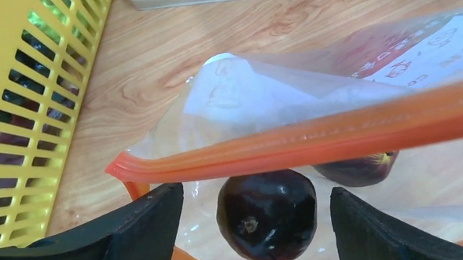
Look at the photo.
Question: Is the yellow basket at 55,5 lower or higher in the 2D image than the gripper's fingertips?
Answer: Higher.

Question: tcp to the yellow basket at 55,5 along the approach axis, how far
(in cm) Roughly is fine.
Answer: 16 cm.

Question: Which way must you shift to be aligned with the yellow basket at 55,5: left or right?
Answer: Left.

